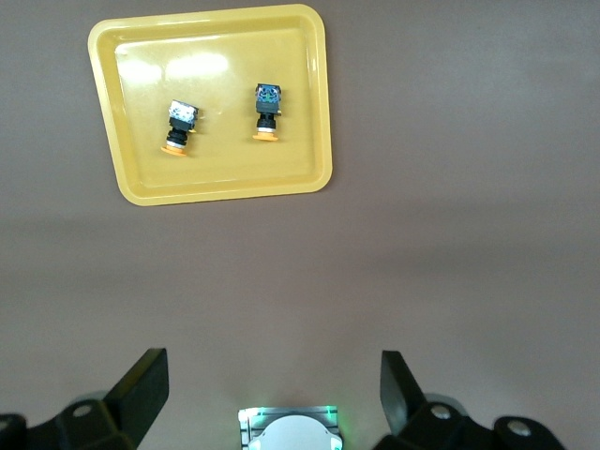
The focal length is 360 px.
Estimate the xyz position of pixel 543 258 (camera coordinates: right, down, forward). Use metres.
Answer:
(0.428, 0.057, 0.638)

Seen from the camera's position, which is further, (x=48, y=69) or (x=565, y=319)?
(x=565, y=319)

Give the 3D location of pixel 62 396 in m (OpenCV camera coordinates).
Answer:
(-0.470, 0.332, 0.703)

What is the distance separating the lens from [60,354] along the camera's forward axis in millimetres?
677

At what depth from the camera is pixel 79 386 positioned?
69.8 cm

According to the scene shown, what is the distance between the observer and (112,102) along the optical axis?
1.754 ft

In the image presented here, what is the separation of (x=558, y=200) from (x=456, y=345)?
1.034 feet

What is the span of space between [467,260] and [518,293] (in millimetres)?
124

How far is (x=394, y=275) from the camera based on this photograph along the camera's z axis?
64.3 centimetres

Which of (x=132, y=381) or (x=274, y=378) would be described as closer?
(x=132, y=381)

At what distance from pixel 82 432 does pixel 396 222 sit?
22.31 inches

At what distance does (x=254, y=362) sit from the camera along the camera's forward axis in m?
0.689

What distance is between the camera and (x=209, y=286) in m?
0.643

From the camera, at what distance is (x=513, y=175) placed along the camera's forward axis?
0.597 m

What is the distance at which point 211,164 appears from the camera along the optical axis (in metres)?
0.585

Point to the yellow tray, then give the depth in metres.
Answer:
[313,103], 0.556 metres

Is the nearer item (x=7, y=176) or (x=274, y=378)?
(x=7, y=176)

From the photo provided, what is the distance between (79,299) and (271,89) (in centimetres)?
50.0
